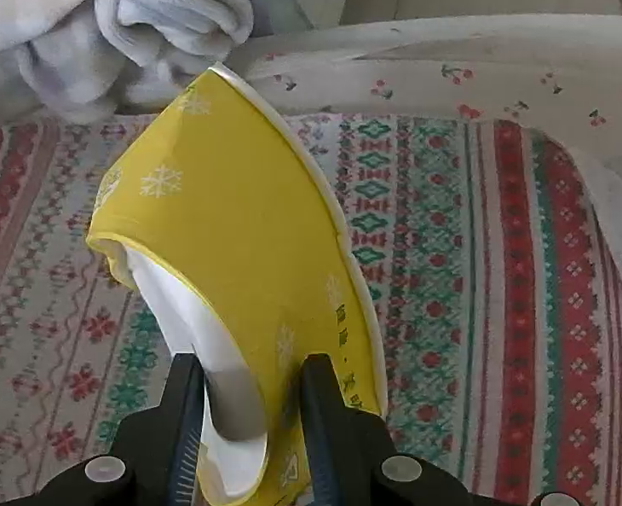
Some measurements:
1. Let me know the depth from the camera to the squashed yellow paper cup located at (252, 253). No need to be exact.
Roughly 4 in from the viewpoint.
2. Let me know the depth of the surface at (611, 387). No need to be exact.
Roughly 7 in from the viewpoint.
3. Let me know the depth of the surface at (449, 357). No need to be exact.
Roughly 8 in from the viewpoint.
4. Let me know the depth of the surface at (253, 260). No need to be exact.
Roughly 4 in from the viewpoint.
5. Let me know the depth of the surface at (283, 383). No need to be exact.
Roughly 4 in from the viewpoint.
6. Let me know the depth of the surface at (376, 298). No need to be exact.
Roughly 9 in from the viewpoint.
